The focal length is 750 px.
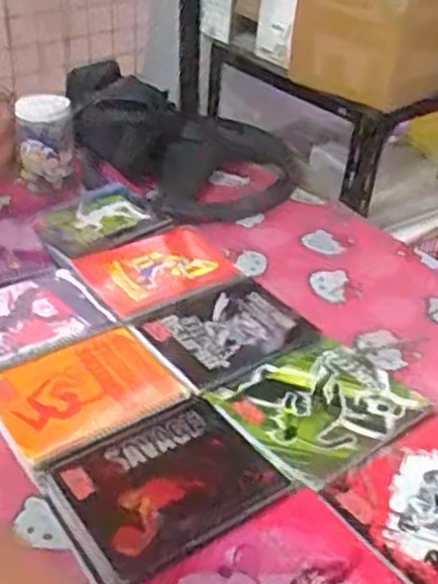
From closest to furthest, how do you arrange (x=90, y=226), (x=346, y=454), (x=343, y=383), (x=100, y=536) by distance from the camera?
1. (x=100, y=536)
2. (x=346, y=454)
3. (x=343, y=383)
4. (x=90, y=226)

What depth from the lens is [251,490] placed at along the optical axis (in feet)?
2.442

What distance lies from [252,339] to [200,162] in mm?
551

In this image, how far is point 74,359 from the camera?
88.3cm

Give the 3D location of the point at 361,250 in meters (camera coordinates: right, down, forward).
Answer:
(0.224, -0.066, 1.202)

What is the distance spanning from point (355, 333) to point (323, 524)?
0.375m

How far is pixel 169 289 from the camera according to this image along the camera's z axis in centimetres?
104.1

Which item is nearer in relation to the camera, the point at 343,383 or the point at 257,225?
the point at 343,383

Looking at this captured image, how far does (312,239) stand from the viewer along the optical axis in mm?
1228

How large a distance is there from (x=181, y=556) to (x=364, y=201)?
83.5 centimetres

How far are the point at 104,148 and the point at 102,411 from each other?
71.1 centimetres

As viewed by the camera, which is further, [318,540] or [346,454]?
[346,454]

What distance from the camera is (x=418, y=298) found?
1114 millimetres

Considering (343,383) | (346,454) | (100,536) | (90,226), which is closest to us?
(100,536)

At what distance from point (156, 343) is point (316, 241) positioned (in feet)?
1.358

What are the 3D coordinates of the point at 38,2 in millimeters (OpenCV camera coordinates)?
(-358, -577, 1443)

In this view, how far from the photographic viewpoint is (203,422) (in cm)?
81.6

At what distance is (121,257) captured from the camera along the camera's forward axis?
107.8cm

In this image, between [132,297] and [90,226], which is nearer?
[132,297]

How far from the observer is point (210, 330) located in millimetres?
947

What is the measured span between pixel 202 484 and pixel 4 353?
0.307 meters

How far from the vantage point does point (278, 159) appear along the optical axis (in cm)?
141.4

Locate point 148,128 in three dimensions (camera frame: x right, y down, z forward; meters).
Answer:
(-0.134, -0.312, 1.406)
